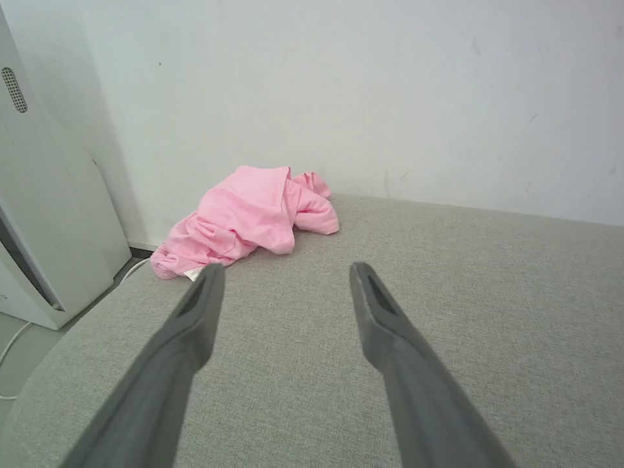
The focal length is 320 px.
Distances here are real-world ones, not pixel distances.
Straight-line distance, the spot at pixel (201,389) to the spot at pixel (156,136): 0.737 meters.
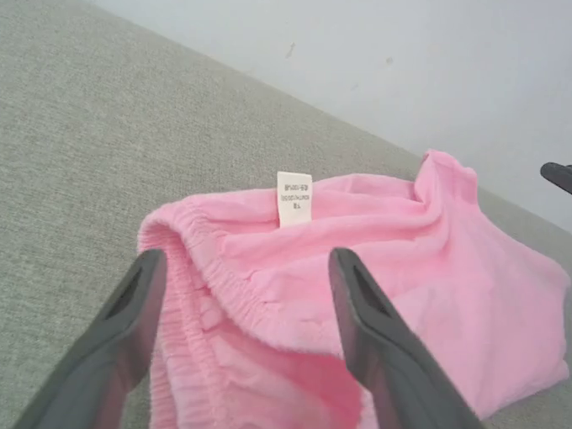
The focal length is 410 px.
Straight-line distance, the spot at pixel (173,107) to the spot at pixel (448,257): 0.206 meters.
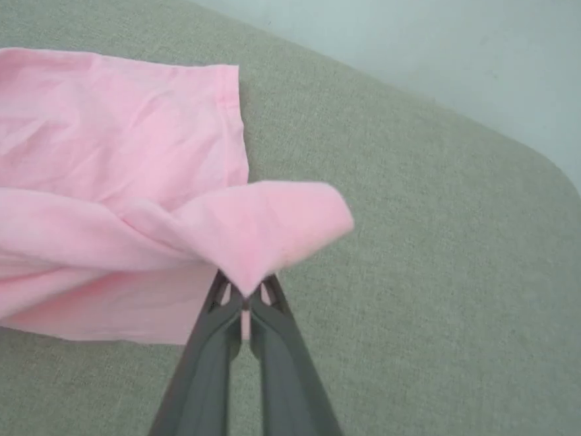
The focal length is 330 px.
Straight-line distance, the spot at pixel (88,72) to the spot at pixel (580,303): 0.475 meters.
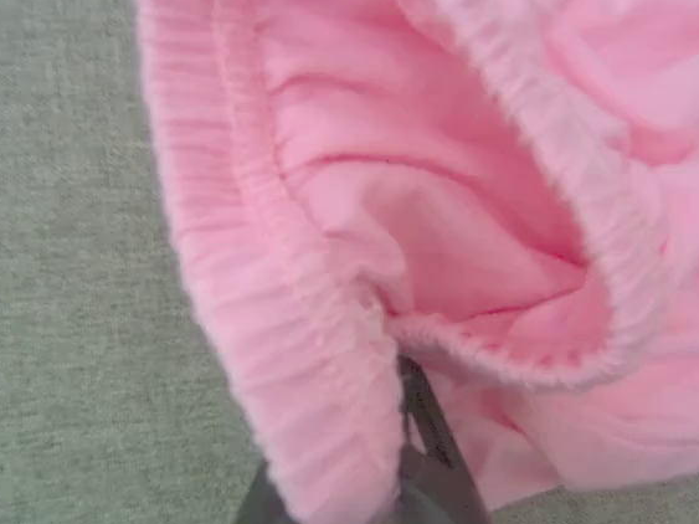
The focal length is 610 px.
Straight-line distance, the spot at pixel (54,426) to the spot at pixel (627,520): 0.115 meters.
